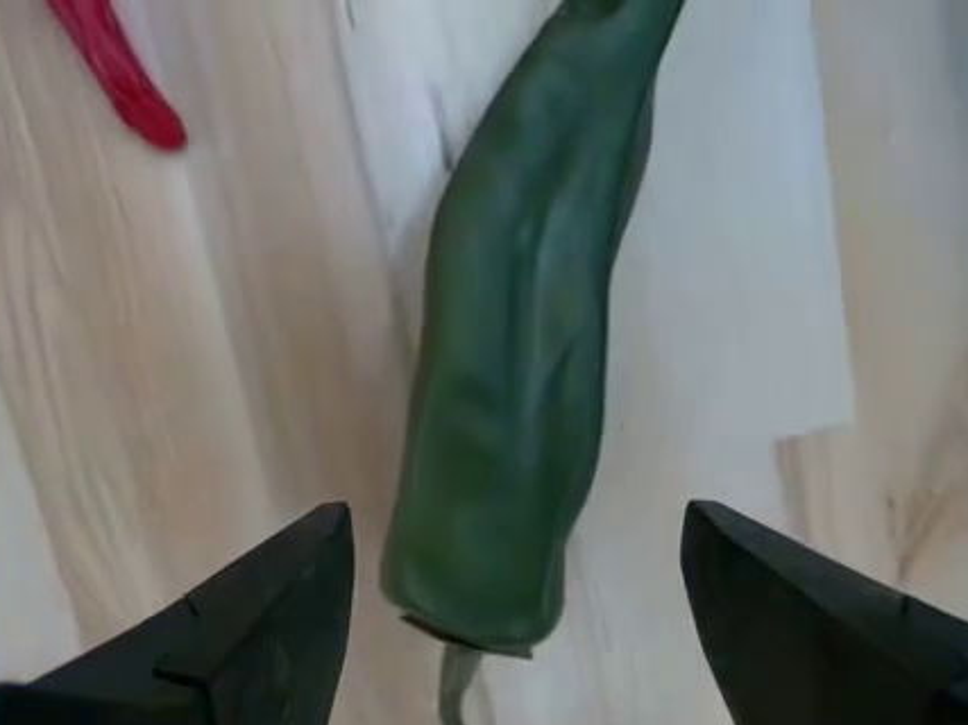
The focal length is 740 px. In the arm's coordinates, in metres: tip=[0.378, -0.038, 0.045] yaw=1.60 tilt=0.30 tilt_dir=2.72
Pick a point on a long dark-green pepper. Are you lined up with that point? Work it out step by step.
Long dark-green pepper: pixel (524, 388)
Where the gripper would land: (503, 515)
Gap right in the image ≈ 0.003 m
Gap up in the image ≈ 0.022 m
Image right, in the arm's axes = (cos(yaw), sin(yaw)) = (cos(1.60), sin(1.60)) = (-0.029, 1.000)
Image up, in the arm's axes = (-sin(yaw), cos(yaw)) = (-1.000, -0.029)
Move = gap right × image right + gap up × image up = 0.003 × (-0.029, 1.000) + 0.022 × (-1.000, -0.029) = (-0.022, 0.002) m
Target = tip + move = (0.378, -0.038) + (-0.022, 0.002) = (0.356, -0.036) m
Distance to move = √((-0.022)² + 0.002²) = 0.022 m
Lined up (within 0.02 m)? 0.022 ≥ 0.02, so no
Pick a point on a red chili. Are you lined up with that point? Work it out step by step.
Red chili: pixel (116, 66)
Where the gripper would land: (503, 515)
Gap right in the image ≈ -0.068 m
Gap up in the image ≈ 0.078 m
Image right, in the arm's axes = (cos(yaw), sin(yaw)) = (cos(1.60), sin(1.60)) = (-0.029, 1.000)
Image up, in the arm's axes = (-sin(yaw), cos(yaw)) = (-1.000, -0.029)
Move = gap right × image right + gap up × image up = -0.068 × (-0.029, 1.000) + 0.078 × (-1.000, -0.029) = (-0.076, -0.070) m
Target = tip + move = (0.378, -0.038) + (-0.076, -0.070) = (0.302, -0.108) m
Distance to move = √((-0.076)² + (-0.070)²) = 0.103 m
Lined up (within 0.02 m)? 0.103 ≥ 0.02, so no
